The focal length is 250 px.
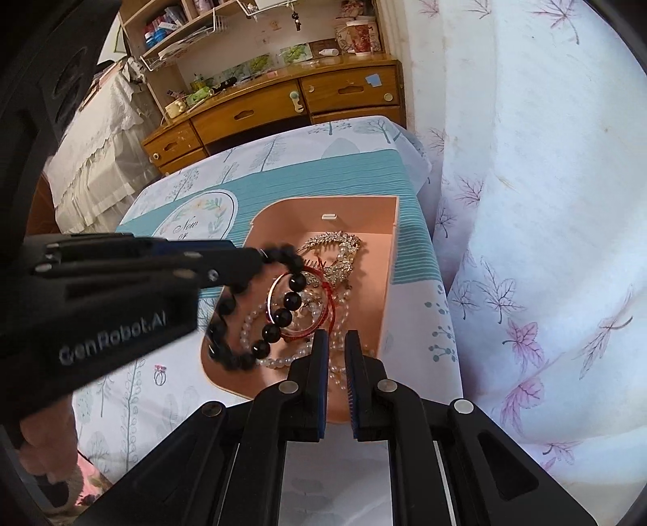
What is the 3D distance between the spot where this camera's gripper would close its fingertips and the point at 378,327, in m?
0.069

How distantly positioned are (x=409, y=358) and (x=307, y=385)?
0.113 m

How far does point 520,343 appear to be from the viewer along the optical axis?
11.23 inches

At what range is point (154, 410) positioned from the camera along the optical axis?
0.182 metres

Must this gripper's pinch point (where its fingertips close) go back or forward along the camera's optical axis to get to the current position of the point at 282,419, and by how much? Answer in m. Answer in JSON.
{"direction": "back", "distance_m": 0.063}

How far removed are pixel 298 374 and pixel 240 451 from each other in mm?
42

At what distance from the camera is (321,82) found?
0.663 m

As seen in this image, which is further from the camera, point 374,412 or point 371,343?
point 371,343

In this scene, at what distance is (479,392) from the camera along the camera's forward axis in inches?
14.49

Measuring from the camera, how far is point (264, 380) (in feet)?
0.597

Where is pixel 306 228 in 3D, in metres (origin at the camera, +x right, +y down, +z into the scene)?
(-0.029, -0.052, 0.257)

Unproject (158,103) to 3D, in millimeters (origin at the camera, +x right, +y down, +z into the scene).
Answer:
(-956, -953, 831)

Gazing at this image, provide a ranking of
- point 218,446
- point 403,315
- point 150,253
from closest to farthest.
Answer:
point 218,446, point 150,253, point 403,315

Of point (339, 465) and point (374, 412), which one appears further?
point (339, 465)

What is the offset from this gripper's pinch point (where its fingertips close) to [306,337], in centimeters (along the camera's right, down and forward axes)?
(-2.3, 0.9, 5.9)

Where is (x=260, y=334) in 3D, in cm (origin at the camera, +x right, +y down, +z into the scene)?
(-6.2, 4.7, 19.8)

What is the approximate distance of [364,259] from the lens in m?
0.227

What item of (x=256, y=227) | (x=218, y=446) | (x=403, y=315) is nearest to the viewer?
(x=218, y=446)

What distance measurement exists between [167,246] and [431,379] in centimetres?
18.6

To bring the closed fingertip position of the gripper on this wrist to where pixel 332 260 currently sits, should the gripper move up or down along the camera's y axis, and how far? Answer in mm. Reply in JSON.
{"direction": "up", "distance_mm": 53}

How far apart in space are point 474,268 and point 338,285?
0.802ft

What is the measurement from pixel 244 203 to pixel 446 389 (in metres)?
0.331

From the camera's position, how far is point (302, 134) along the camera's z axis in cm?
42.2

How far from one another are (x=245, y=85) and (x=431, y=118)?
789mm

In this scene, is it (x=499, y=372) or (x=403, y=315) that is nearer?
(x=403, y=315)

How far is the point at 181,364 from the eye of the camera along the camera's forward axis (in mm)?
208

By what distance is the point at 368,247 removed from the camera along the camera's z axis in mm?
234
